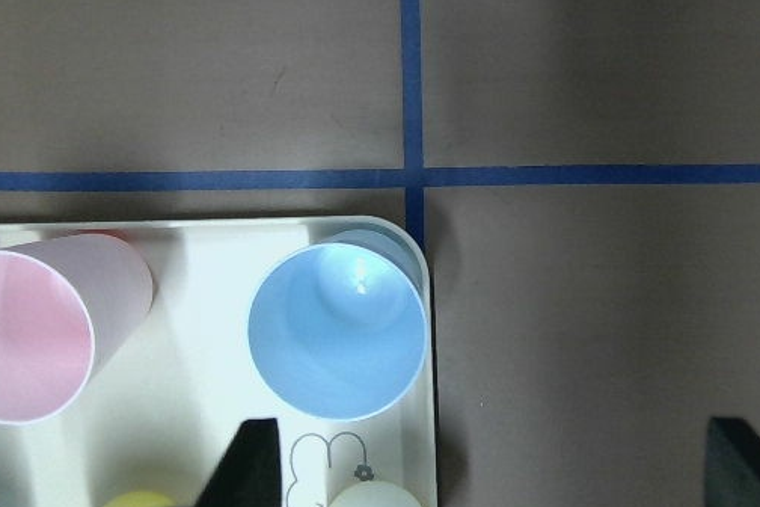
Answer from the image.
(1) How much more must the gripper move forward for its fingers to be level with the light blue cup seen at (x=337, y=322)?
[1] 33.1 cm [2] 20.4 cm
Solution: 2
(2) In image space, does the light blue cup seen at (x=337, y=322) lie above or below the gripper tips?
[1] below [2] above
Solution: 2
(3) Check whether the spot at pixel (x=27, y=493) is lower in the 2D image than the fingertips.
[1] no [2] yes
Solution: 2
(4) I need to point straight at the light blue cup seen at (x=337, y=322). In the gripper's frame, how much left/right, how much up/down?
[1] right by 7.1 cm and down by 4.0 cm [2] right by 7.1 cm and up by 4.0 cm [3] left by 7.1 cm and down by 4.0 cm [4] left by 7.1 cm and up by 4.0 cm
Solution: 3
